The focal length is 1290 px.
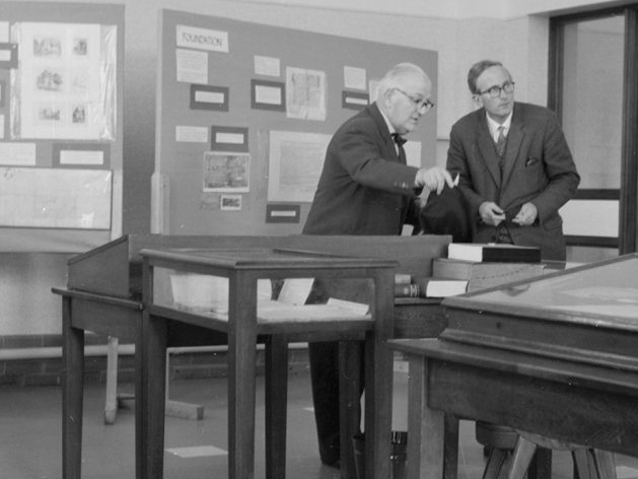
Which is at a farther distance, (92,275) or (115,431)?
(115,431)

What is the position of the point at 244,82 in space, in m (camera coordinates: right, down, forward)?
(-0.38, -0.81, 6.72)

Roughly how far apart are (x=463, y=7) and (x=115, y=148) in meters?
2.66

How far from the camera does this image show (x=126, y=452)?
5225 mm

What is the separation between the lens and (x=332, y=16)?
25.4ft

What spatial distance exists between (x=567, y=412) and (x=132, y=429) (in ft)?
12.3

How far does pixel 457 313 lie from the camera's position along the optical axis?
2586 millimetres

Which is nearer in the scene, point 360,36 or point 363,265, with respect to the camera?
point 363,265

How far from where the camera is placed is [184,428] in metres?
5.77

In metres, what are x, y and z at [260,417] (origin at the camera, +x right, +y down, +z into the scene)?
(-0.28, 0.85, 6.17)

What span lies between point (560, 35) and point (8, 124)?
11.2 ft

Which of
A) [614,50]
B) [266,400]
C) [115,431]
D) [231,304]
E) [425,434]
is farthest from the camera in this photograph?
[614,50]

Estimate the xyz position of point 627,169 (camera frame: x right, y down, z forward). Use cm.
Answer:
(176, -40, 730)

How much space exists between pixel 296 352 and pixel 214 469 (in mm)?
2726

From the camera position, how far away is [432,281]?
3.88 m

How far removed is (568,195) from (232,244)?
68.6 inches

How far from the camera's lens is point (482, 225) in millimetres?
5293

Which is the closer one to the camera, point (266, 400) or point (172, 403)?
point (266, 400)

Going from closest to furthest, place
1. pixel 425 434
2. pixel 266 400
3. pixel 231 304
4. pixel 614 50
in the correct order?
1. pixel 425 434
2. pixel 231 304
3. pixel 266 400
4. pixel 614 50

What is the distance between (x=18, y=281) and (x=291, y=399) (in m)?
1.65

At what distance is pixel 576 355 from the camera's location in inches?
89.4

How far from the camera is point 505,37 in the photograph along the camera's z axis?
7.95 m

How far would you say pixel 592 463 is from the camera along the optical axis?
364 centimetres
